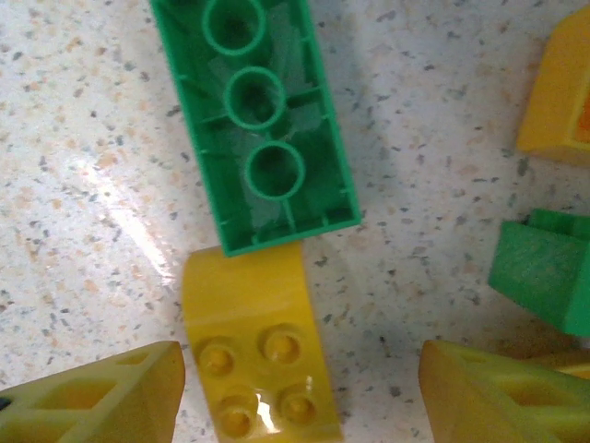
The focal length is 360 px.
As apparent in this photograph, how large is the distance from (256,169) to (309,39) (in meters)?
0.031

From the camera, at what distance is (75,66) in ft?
0.325

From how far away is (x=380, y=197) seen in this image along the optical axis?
3.96 inches

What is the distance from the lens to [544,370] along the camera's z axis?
0.071 meters

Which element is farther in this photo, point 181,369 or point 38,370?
point 38,370

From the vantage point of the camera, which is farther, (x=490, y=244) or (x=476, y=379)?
(x=490, y=244)

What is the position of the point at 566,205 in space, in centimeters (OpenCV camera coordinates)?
(7.5, -0.5, 9.9)

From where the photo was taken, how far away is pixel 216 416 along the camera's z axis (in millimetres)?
89

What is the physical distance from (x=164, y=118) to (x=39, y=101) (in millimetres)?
36

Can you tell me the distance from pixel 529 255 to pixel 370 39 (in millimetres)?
68

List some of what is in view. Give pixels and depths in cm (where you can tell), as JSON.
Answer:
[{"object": "yellow studded brick", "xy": [251, 354], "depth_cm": 8.9}, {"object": "upside-down green brick", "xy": [253, 121]}]

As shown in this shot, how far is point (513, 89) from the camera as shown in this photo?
0.095 metres

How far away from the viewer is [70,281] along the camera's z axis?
0.108 m

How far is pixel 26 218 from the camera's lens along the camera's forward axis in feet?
0.347

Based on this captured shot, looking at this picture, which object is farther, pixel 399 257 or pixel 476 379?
pixel 399 257

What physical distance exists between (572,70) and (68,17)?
126 millimetres

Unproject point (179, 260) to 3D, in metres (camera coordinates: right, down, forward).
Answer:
(-0.034, 0.010, 0.106)

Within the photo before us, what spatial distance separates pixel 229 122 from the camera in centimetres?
9.1
